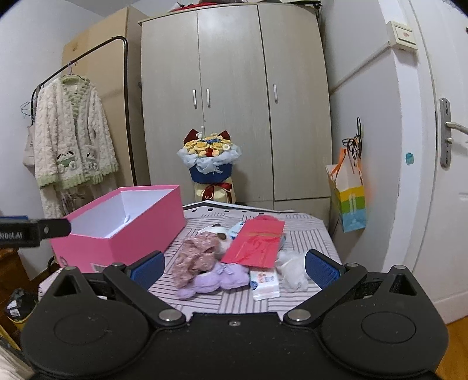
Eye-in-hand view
[INFO] nearer to lens (the tissue pack / the cream cardigan): The tissue pack.
[INFO] nearer to lens (the colourful paper bag @ x=348, y=193 / the purple plush toy): The purple plush toy.
[INFO] the grey wardrobe @ x=234, y=102 → the striped table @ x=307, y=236 length: 0.864 metres.
